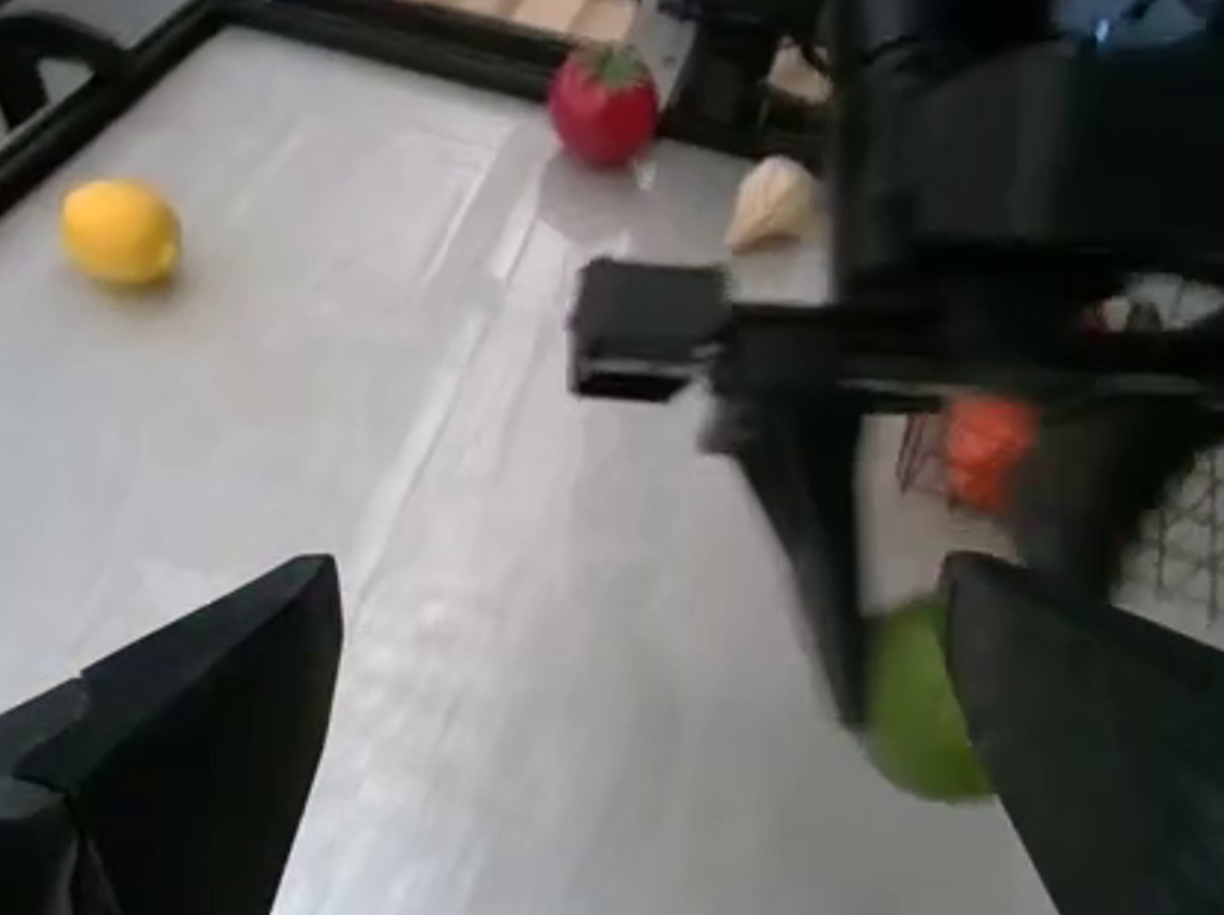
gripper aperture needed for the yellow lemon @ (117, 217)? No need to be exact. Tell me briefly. Something like 6 cm.
